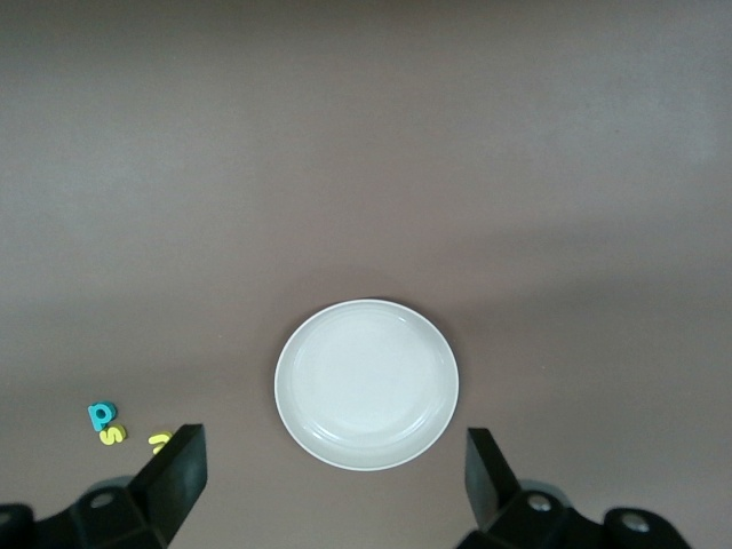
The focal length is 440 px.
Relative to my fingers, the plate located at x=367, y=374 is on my right.
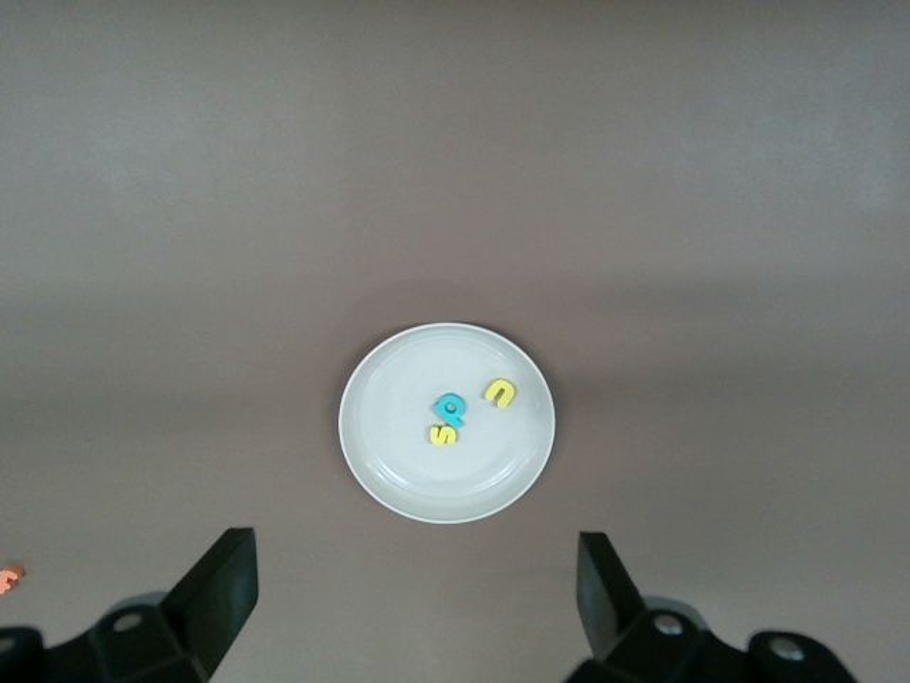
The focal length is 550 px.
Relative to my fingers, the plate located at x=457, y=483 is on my right.
